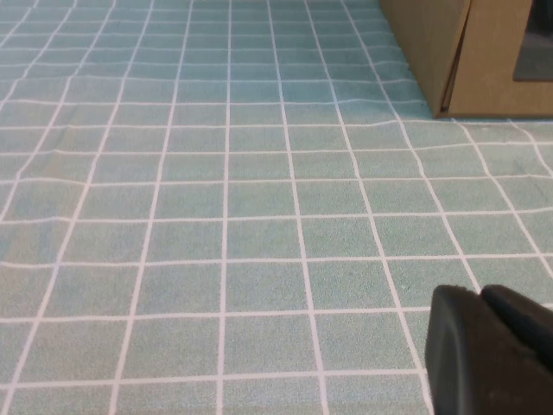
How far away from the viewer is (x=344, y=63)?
0.519 metres

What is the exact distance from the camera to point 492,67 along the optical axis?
403 mm

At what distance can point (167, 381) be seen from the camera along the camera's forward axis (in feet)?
0.808

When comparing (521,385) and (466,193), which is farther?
(466,193)

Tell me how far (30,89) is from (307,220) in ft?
0.976

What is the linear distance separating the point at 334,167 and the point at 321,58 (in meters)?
0.189

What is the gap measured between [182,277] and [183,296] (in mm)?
14

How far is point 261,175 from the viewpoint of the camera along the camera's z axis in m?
0.373

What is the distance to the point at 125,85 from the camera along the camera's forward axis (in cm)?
47.8

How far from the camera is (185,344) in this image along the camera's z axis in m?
0.262

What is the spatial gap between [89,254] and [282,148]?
163 millimetres

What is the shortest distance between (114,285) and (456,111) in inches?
11.76

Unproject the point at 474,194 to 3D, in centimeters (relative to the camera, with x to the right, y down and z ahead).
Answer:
(13.3, -1.3, 35.8)

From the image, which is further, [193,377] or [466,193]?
[466,193]

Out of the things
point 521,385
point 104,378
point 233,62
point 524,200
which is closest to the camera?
point 521,385

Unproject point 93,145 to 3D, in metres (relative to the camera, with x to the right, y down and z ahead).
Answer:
(-0.140, -0.051, 0.401)

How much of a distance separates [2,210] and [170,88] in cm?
19.1

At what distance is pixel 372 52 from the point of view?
540 mm

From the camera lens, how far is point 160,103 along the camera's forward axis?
1.487ft

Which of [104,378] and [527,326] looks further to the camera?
[104,378]

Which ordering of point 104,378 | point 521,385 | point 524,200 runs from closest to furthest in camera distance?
point 521,385 < point 104,378 < point 524,200

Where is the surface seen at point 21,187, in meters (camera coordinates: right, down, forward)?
(-0.175, -0.017, 0.361)

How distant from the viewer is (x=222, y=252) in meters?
0.312
